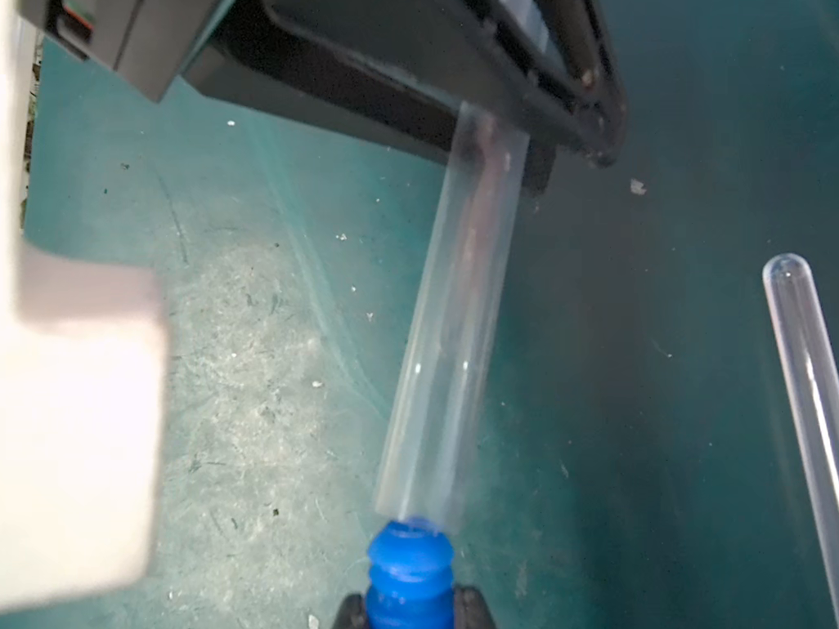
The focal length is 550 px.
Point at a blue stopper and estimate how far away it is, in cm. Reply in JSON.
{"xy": [406, 595], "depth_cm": 8.6}
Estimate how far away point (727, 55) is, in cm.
22.1
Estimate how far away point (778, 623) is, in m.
0.170
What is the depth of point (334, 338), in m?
0.212
